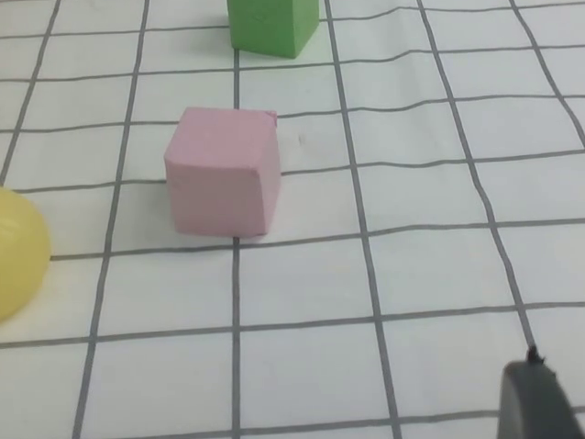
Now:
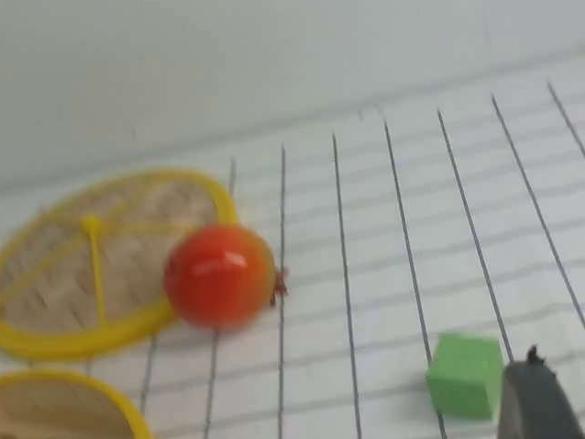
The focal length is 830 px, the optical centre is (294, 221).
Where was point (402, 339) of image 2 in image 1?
out of view
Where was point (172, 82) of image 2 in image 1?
out of view
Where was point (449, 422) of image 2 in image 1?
[246, 56]
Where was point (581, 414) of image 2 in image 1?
[394, 58]
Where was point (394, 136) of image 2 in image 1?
out of view
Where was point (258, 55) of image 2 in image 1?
out of view
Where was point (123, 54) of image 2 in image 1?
out of view
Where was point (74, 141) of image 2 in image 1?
out of view
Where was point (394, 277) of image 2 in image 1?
out of view
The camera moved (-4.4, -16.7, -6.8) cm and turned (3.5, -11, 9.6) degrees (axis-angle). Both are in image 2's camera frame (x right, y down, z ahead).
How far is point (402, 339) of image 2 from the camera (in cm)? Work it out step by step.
Match in image 1: out of view, so can't triangulate
Depth ≈ 51.6 cm
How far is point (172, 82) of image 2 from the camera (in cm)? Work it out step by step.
Match in image 1: out of view, so can't triangulate
Depth ≈ 71.2 cm
